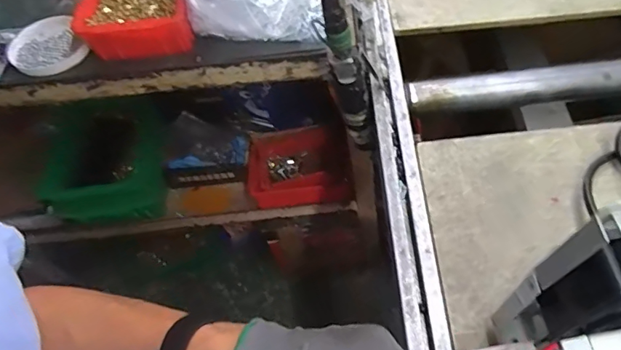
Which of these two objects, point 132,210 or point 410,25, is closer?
point 410,25

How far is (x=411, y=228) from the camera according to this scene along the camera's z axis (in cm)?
48.3

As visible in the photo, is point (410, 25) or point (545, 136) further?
point (410, 25)

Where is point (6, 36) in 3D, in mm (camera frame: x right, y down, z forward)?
(-404, -189, 671)

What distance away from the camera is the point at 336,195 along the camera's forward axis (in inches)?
36.51

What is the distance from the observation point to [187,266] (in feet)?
4.310

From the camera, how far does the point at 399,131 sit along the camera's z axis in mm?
538

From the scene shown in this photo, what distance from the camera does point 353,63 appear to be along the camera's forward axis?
0.523 meters

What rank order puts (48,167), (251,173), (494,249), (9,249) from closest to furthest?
(9,249)
(494,249)
(251,173)
(48,167)

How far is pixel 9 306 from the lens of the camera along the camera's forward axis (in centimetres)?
35.0

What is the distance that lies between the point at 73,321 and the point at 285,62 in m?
0.374

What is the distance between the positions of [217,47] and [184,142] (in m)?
0.388

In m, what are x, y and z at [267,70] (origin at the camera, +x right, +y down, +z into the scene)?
(-0.055, -0.140, 0.619)

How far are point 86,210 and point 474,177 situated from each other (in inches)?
30.27

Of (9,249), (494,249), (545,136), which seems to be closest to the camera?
(9,249)

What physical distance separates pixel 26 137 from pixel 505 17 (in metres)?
0.973

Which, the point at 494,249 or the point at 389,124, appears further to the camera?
the point at 389,124

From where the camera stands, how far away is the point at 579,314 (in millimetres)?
262

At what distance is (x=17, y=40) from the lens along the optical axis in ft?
2.190

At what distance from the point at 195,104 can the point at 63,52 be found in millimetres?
417

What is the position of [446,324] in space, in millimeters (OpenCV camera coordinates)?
(128, 138, 425)

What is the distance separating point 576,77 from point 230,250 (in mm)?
961

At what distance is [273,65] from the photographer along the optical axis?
0.613m
